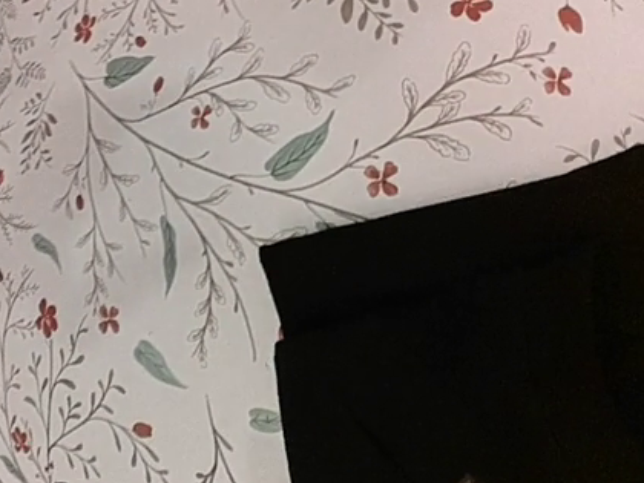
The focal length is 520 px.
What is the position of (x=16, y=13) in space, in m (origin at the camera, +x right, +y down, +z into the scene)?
(-0.203, -0.157, 0.288)

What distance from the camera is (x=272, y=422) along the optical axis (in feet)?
0.642

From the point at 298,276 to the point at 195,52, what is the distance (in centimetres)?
11.9

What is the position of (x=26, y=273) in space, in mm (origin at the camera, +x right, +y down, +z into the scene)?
(-160, 18, 254)

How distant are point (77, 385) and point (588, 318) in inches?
8.89

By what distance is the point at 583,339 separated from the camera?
14.7cm

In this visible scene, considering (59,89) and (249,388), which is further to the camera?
(59,89)

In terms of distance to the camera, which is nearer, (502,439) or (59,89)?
(502,439)

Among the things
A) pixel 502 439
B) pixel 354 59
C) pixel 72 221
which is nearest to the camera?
pixel 502 439

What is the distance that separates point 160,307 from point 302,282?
7.4 cm

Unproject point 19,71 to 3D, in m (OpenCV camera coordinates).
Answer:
(-0.187, -0.108, 0.277)

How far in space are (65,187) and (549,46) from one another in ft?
0.772

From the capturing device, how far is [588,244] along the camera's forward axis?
15.1 cm

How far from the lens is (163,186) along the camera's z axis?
225mm

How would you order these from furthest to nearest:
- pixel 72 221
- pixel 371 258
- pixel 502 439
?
1. pixel 72 221
2. pixel 371 258
3. pixel 502 439

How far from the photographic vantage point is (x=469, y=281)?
0.166 m

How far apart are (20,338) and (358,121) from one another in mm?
212

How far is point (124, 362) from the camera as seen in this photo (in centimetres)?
22.4

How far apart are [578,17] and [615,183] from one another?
0.067m

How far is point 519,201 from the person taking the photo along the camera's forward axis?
163 mm

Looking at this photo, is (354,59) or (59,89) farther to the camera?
(59,89)

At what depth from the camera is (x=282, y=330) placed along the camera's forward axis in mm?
186

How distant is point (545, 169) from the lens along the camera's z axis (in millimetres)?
171
